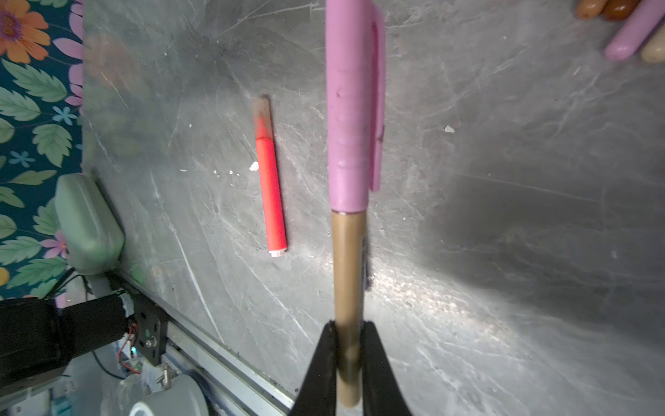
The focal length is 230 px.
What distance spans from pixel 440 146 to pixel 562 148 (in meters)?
0.06

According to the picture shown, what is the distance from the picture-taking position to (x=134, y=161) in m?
0.35

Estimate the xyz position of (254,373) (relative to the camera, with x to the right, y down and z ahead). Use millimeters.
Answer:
(-96, 166, 238)

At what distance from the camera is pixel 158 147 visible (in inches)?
12.43

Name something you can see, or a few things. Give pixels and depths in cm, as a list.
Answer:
- tan pen (348, 269): 7.7 cm

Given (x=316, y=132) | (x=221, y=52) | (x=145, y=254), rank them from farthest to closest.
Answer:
(x=145, y=254), (x=221, y=52), (x=316, y=132)

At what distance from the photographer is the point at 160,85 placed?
30.7cm

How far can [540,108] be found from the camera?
0.415ft

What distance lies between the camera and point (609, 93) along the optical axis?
0.11m

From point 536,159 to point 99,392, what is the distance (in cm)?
71.2

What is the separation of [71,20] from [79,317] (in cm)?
54.1

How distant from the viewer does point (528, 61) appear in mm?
128

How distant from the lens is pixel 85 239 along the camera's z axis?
343 millimetres

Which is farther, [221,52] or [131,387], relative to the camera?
[131,387]

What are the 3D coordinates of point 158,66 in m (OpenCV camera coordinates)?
(-0.251, -0.167, 0.308)

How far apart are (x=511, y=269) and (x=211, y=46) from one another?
33.6 cm

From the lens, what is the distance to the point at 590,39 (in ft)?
0.38
